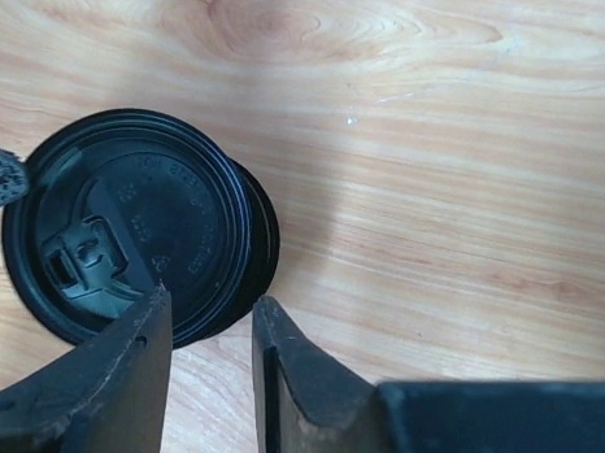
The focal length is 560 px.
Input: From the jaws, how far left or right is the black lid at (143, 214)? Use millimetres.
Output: left by 29 mm
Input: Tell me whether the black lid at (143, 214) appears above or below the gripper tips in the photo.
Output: above
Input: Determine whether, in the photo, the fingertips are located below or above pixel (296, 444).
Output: above
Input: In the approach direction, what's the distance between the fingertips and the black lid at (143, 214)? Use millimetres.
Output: about 65 mm
